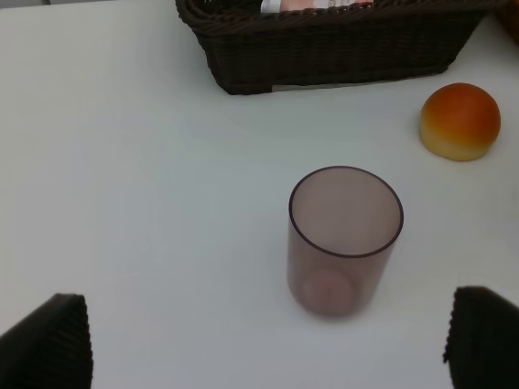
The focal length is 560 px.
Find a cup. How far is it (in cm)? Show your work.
Location: (345, 238)
Edge pixels: (344, 317), (346, 167)
Apparent span = √((346 − 344)² + (317 − 167)²) = 150 px
True span ≈ 10.3 cm
Distance = focal length × true span ÷ apparent span = 560 × 10.3 ÷ 150 = 38.5 cm
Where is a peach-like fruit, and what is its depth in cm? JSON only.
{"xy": [459, 121], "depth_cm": 45.8}
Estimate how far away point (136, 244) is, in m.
0.430
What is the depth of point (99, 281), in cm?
41.0
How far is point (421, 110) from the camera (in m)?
0.493
